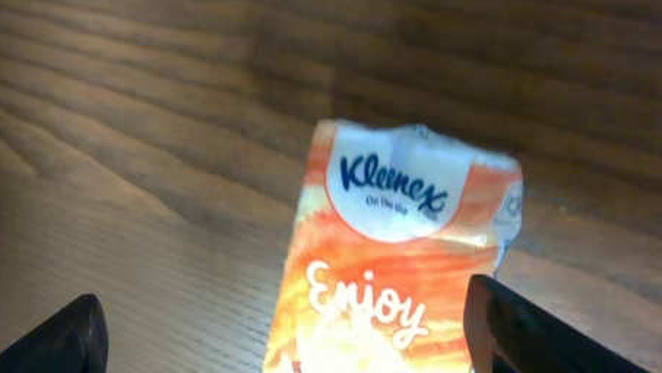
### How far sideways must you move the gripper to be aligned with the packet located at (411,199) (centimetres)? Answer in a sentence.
The left-right offset of the packet located at (411,199) with respect to the end effector is 3.5 cm to the right.

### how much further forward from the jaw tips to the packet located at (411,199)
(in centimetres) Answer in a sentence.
Depth-wise, along the approach, the packet located at (411,199) lies in front of the fingers by 3.1 cm.

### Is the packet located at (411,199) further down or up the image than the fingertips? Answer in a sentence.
In the image, the packet located at (411,199) appears further up.

